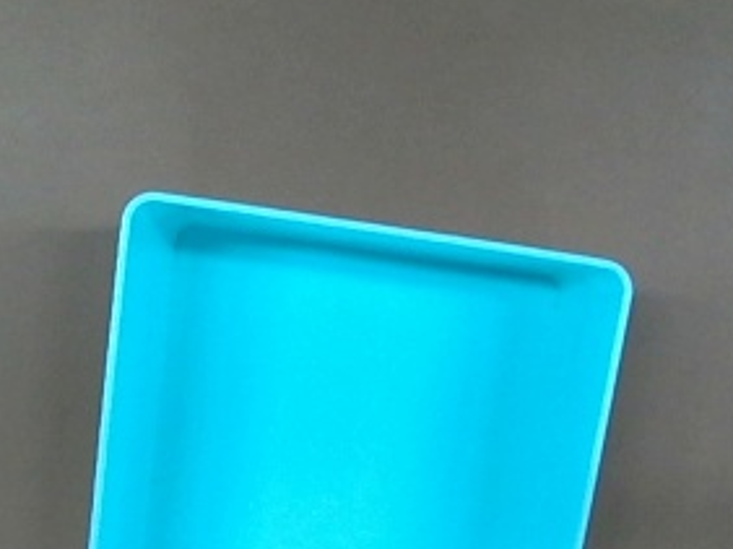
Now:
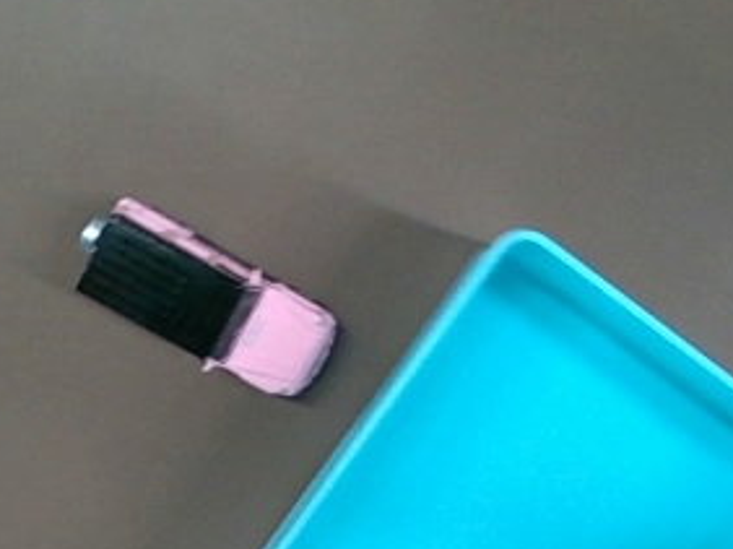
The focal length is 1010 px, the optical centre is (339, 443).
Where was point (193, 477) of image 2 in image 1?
[51, 526]
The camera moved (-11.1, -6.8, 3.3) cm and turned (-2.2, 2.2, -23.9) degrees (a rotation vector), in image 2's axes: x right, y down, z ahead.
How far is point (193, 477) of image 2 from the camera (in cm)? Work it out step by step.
In image 1: (51, 526)
Lens distortion: small
Corrected for the turn = (51, 526) rotated by (2.2, -2.2, 23.9) degrees = (9, 356)
Parallax in x = 9 - 193 = -184 px
Pixels from centre = 9 - 339 = -330 px
Depth = (focal length * move right - pixels from centre * move ahead) / parallax = (1010 * (-11.1) - (-330) * 3.3) / (-184) = (-11211 - (-1089)) / (-184) = -10122 / (-184) = 55.0 cm
